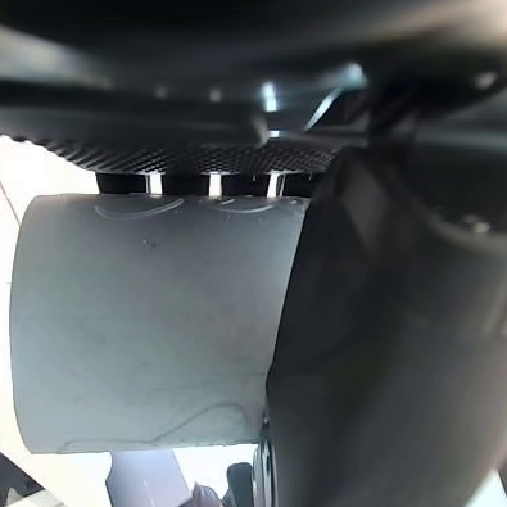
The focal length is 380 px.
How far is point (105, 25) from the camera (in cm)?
4.1
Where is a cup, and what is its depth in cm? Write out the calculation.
Pixel: (149, 326)
Endpoints: (157, 195), (157, 447)
Size in pixels = 447 - 195 = 252 px
Physical size: about 5.8 cm
Depth = focal length * physical size / size in pixels = 380 * 5.8 / 252 = 8.7 cm
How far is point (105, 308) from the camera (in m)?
0.081
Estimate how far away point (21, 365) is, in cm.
8.0
